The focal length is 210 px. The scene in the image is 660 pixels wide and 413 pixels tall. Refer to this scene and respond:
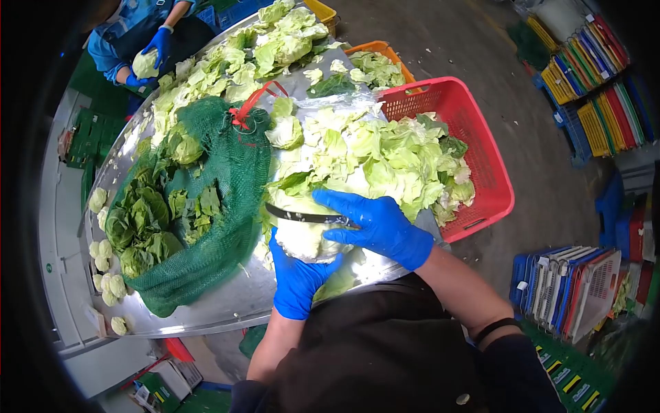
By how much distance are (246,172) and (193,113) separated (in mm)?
241

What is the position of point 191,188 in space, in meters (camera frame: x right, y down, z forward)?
(-0.492, -0.065, 0.534)

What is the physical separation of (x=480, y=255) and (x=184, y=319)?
1814 mm

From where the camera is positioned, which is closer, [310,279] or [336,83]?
[310,279]

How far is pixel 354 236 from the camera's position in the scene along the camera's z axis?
0.29 m

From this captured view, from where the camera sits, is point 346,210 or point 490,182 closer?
point 346,210

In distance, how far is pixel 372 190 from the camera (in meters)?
0.46

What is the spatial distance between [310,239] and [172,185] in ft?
2.04

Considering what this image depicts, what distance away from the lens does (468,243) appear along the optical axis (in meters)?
1.40

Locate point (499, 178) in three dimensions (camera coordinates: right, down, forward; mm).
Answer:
(649, -130, 730)

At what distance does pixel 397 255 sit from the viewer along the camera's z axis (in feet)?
0.93

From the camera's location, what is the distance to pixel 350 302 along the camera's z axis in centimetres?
36.4

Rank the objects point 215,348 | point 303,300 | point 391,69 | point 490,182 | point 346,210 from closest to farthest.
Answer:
point 346,210
point 303,300
point 490,182
point 391,69
point 215,348

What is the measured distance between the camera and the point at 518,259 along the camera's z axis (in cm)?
132.2

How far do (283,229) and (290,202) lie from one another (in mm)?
45

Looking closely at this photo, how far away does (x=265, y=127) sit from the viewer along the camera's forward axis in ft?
1.63

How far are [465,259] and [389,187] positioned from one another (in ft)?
4.07

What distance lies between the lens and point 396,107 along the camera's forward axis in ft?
2.81

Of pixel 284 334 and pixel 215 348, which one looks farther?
pixel 215 348

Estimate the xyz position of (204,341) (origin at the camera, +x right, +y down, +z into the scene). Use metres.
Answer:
(-1.308, 1.207, 1.307)

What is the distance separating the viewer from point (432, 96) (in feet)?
2.72

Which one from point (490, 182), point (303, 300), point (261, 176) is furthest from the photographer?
point (490, 182)

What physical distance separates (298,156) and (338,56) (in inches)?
13.62
